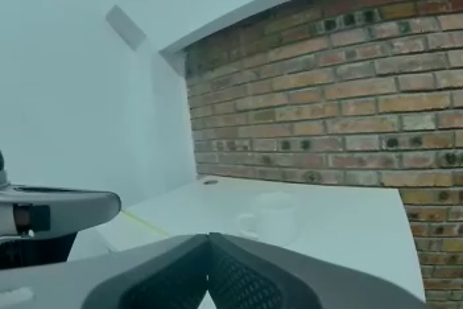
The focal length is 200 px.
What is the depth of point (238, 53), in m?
0.830
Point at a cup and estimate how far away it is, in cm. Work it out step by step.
Position in the image: (271, 221)
Opposite edges: (236, 219), (296, 219)
Size in the image = 296 - 236 = 60 px
Real size ~ 12.3 cm
Depth = focal length * real size / size in the image = 200 * 12.3 / 60 = 41.0 cm
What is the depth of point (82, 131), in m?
0.805
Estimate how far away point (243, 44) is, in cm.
80.4
